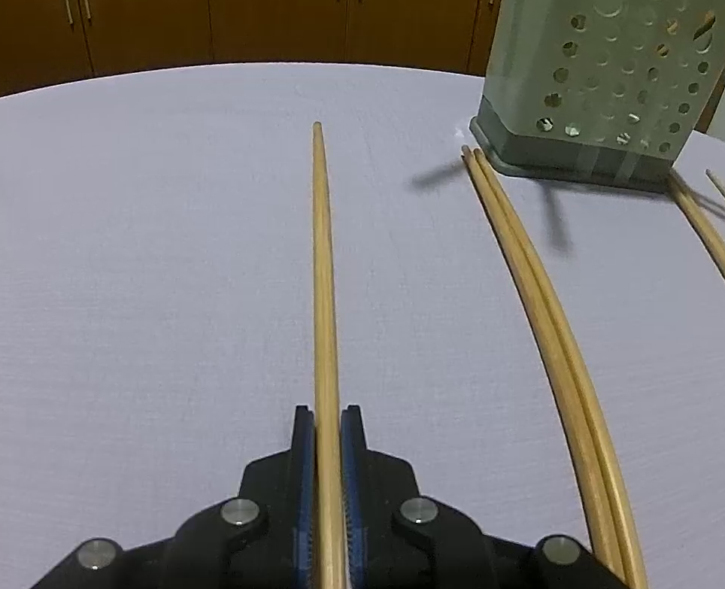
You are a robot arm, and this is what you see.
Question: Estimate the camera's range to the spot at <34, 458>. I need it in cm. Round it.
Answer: 11 centimeters

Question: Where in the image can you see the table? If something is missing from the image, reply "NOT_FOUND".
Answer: <27, 309>

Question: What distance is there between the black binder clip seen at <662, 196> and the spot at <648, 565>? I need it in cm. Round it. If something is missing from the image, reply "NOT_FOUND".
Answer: NOT_FOUND

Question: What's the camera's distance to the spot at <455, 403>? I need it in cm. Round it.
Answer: 14 centimeters

